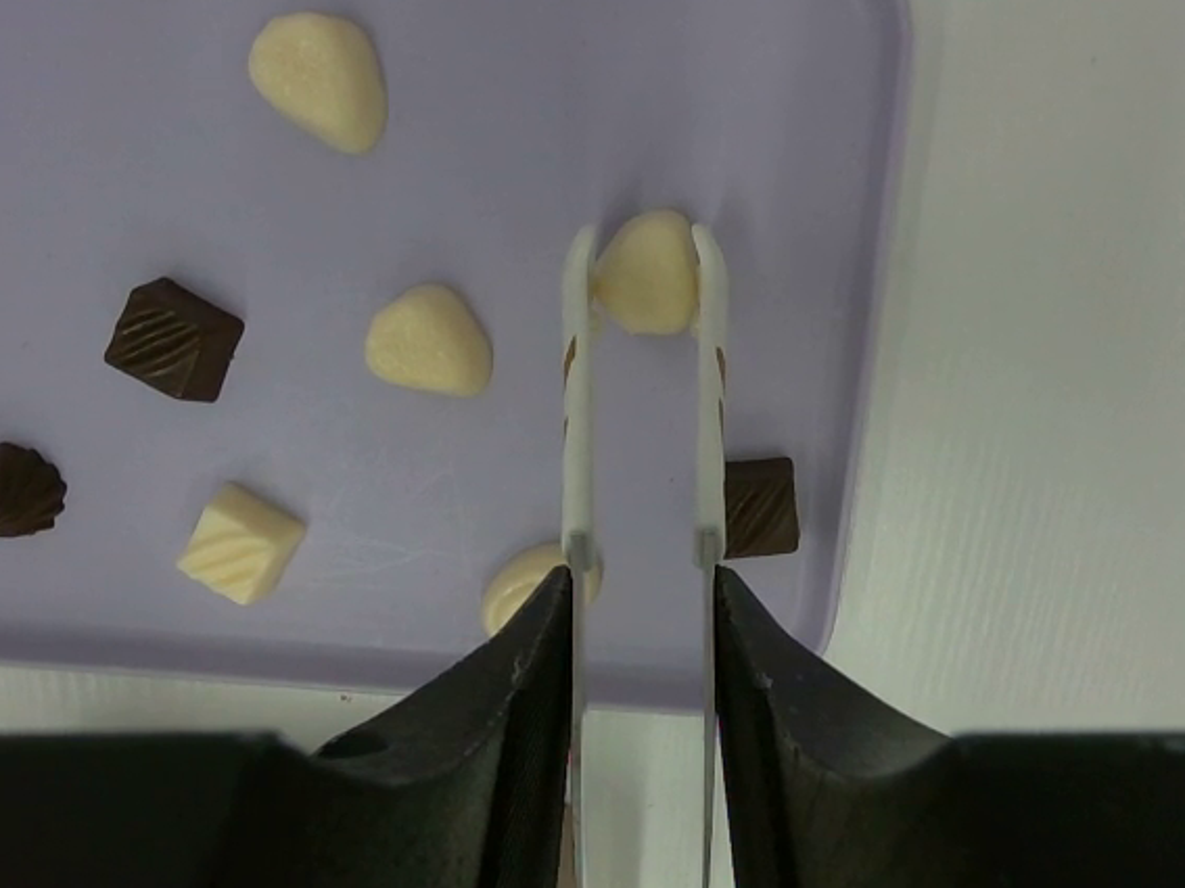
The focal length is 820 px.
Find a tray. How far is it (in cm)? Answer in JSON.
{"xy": [565, 99], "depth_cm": 21.5}
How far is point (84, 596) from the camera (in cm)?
25.2
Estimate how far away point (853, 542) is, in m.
0.25
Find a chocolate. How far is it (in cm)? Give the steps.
Location: (176, 343)
Edge pixels: (153, 387), (198, 297)
Span in pixels = √((198 - 153)² + (387 - 297)²) = 101 px
Physical span ≈ 2.7 cm
Depth = focal length · physical span / span in pixels = 820 · 2.7 / 101 = 21.9 cm
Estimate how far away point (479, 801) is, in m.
0.07
